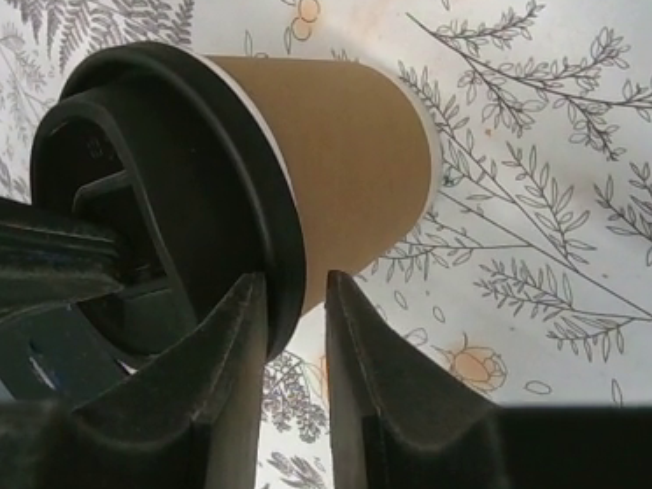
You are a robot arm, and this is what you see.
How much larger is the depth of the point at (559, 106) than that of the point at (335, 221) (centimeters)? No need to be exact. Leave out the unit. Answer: 3
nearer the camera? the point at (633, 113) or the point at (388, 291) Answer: point at (633, 113)
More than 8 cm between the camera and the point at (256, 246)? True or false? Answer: true
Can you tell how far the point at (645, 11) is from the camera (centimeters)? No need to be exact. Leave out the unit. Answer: 18
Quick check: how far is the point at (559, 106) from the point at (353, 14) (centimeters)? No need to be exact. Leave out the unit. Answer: 8
